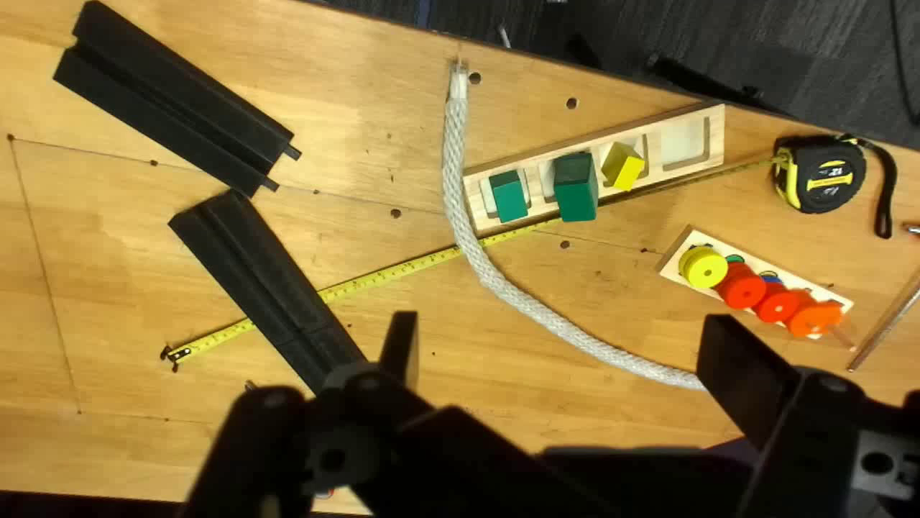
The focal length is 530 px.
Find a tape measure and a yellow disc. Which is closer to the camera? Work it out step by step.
Tape measure: pixel (819, 173), depth ≈ 42.7 cm
Yellow disc: pixel (704, 265), depth ≈ 48.5 cm
Depths: 42.7 < 48.5
Closer: tape measure
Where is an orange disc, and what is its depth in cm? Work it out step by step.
Pixel: (742, 286)
Opposite edges: (726, 303), (753, 273)
Apparent size = √((753 − 726)² + (303 − 273)²) = 40 px
Real size ≈ 3.7 cm
Distance from the camera = focal length × real size / apparent size = 530 × 3.7 / 40 = 49.0 cm
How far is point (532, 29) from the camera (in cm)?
118.9
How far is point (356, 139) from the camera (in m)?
0.421
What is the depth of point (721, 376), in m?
0.146
